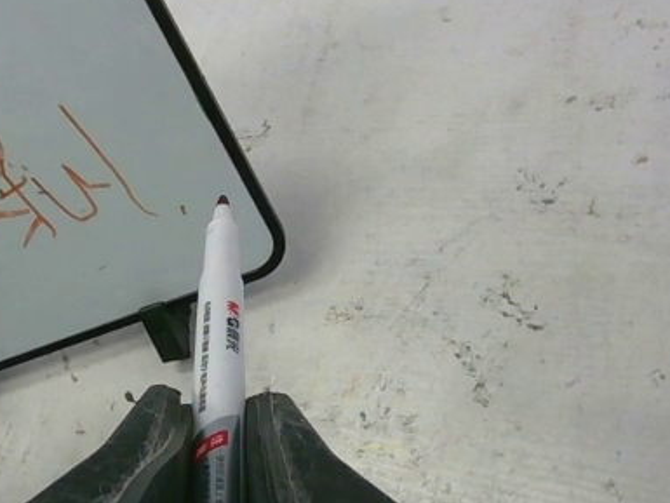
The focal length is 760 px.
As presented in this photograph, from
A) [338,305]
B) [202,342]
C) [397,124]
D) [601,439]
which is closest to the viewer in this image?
[202,342]

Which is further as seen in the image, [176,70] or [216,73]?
[216,73]

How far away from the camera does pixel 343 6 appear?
44.8 centimetres

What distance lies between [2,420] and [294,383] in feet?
0.58

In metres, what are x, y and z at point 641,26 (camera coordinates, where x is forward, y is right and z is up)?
(0.376, 0.139, 0.102)

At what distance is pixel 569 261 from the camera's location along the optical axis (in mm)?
336

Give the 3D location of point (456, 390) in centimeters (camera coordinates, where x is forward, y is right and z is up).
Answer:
(32.6, 5.0, -5.9)

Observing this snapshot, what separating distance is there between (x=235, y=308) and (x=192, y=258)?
0.20 m

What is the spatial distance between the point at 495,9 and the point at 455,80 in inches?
1.76

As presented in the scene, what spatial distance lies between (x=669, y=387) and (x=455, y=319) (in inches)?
3.40

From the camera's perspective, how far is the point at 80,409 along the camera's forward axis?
0.39 meters

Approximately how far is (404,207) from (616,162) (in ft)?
0.31

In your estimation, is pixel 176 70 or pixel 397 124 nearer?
pixel 176 70

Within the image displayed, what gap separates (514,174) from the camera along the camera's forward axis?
0.36 meters

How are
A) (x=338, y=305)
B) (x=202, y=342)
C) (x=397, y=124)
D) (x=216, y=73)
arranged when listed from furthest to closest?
(x=216, y=73) → (x=397, y=124) → (x=338, y=305) → (x=202, y=342)

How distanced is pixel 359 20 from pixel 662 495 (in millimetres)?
287

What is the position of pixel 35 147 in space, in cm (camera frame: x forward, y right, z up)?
(31.8, -13.0, 4.6)

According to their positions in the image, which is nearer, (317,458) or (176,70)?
(317,458)

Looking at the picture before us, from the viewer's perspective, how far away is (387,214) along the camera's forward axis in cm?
37.6

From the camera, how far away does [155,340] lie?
360mm

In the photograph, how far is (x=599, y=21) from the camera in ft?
1.26

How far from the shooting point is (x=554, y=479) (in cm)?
29.8

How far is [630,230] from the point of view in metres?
0.33
